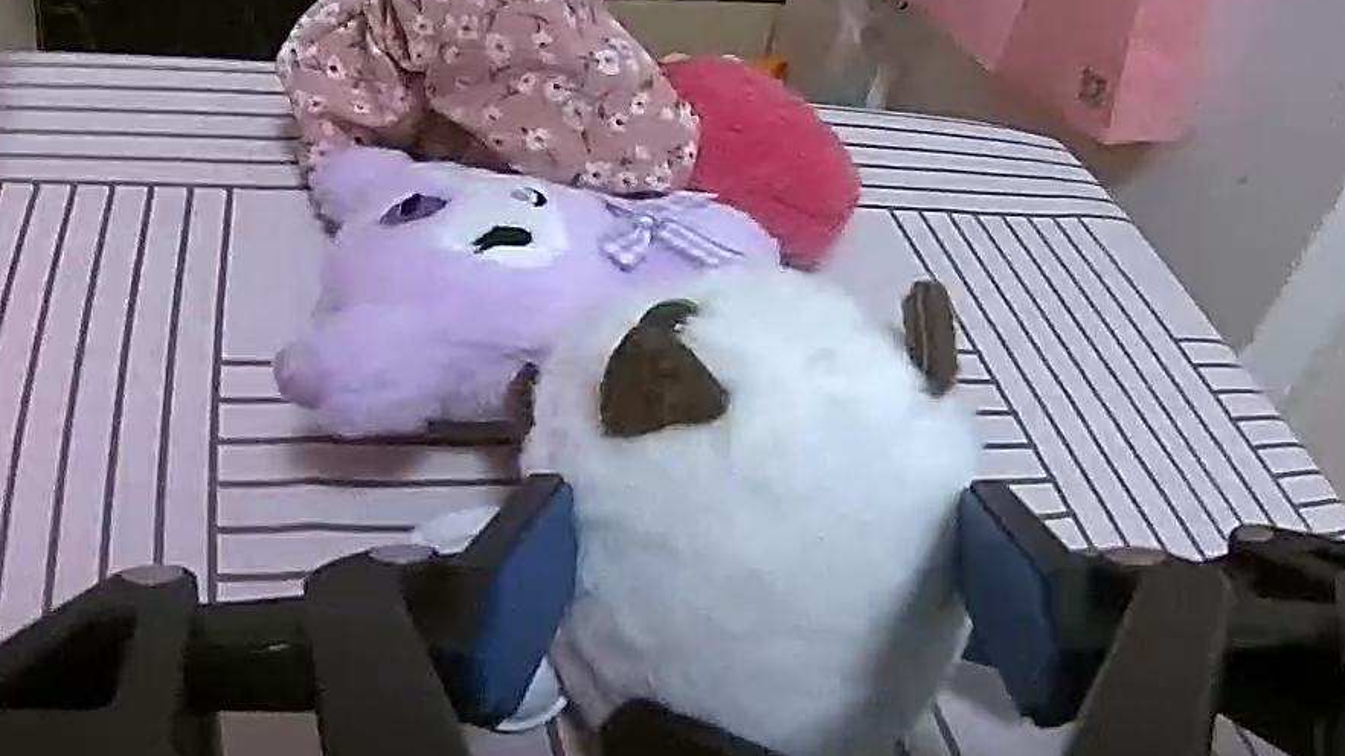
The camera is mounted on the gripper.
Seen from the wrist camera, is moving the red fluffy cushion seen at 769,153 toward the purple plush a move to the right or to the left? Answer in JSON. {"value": "left"}
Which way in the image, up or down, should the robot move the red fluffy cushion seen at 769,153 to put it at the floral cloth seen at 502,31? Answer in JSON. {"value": "up"}
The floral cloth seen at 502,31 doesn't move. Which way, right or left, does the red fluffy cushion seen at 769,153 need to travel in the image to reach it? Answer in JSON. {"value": "left"}
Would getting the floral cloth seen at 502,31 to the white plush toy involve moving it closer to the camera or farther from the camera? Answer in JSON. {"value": "closer"}
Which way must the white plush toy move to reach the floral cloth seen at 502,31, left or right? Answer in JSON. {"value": "left"}
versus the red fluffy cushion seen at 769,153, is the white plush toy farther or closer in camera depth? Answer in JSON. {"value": "closer"}
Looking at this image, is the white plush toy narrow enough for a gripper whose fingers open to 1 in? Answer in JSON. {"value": false}
